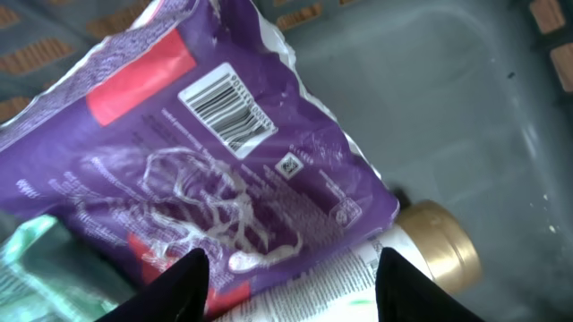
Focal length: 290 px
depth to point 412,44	7.2 inches
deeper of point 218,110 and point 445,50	Point 445,50
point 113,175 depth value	4.2 inches
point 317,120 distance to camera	4.6 inches
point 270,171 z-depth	4.6 inches
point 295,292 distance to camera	5.0 inches
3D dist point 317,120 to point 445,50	4.8 inches
